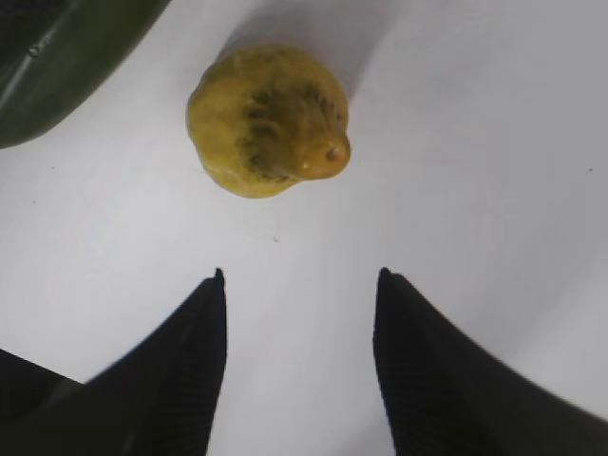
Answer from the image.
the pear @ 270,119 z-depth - 19.0cm
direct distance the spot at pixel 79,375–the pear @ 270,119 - 20.6cm
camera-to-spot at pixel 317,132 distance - 17.9cm
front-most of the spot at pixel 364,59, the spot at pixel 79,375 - the spot at pixel 364,59
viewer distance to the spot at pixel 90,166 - 24.6cm
